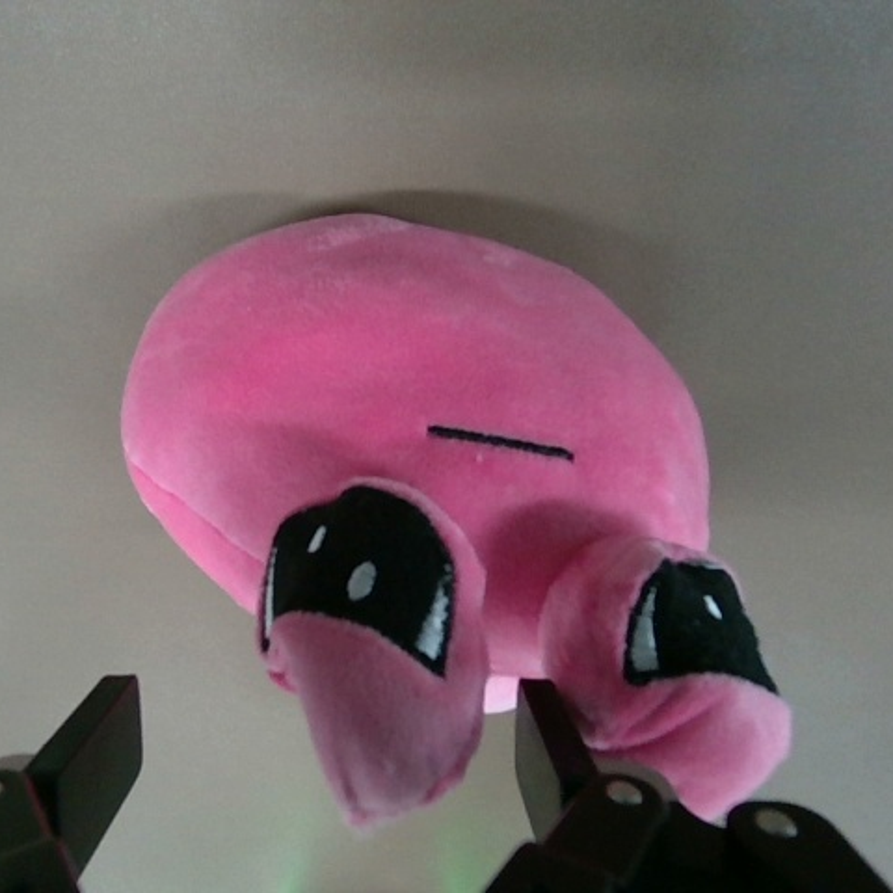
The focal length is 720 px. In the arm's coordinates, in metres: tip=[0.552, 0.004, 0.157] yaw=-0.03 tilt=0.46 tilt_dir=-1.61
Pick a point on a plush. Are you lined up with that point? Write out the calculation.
Plush: at (406, 400)
Where the gripper would land: (346, 396)
Offset right in the image ≈ 0.019 m
Offset up in the image ≈ 0.062 m
Image right, in the arm's axes = (cos(yaw), sin(yaw)) = (cos(-0.03), sin(-0.03)) = (1.000, -0.030)
Image up, in the arm's axes = (-sin(yaw), cos(yaw)) = (0.030, 1.000)
Move = offset right · image right + offset up · image up = 0.019 · (1.000, -0.030) + 0.062 · (0.030, 1.000) = (0.021, 0.061) m
New position = tip + move = (0.552, 0.004) + (0.021, 0.061) = (0.573, 0.065) m
Length of the move = √(0.021² + 0.061²) = 0.065 m
Lined up (within 0.02 m)? 0.065 ≥ 0.02, so no
